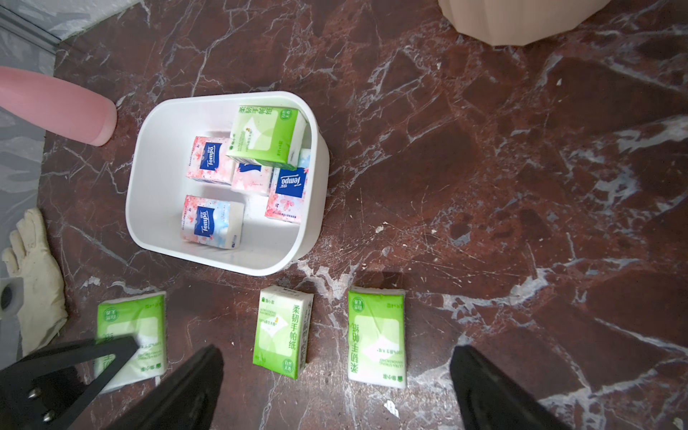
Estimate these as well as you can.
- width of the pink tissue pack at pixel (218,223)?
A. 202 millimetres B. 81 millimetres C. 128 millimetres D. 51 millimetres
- D
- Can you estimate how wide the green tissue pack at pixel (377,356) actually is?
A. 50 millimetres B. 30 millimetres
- A
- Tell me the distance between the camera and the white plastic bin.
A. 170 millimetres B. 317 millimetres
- B
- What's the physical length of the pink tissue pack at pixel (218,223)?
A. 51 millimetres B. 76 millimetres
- B
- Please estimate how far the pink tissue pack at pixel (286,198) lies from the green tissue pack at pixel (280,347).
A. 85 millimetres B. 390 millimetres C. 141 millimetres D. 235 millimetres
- C
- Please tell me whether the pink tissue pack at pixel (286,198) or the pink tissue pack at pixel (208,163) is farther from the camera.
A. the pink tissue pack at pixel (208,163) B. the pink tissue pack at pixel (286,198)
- A
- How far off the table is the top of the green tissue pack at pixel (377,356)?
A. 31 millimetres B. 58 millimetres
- A
